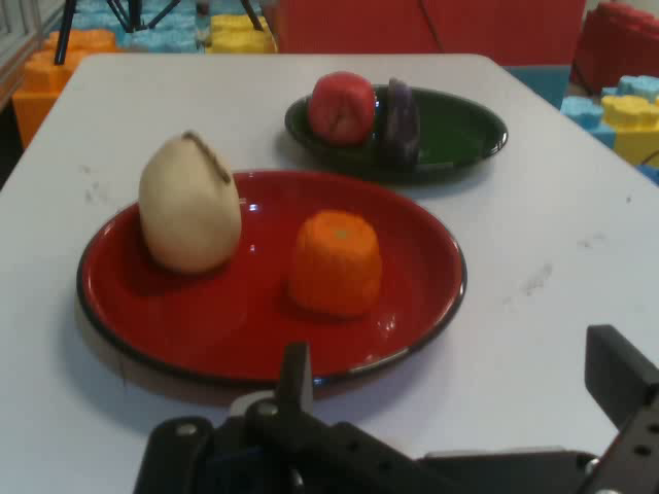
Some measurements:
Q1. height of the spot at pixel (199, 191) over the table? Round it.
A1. 7 cm

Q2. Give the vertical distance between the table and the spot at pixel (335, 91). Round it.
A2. 6 cm

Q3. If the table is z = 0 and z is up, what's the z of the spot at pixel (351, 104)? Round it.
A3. 5 cm

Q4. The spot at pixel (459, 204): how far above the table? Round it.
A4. 0 cm

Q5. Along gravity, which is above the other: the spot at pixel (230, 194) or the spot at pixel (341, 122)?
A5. the spot at pixel (230, 194)

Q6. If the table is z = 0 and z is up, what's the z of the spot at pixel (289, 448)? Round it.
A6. 16 cm

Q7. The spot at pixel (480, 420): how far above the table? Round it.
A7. 0 cm

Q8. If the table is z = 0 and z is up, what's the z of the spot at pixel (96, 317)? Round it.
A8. 3 cm

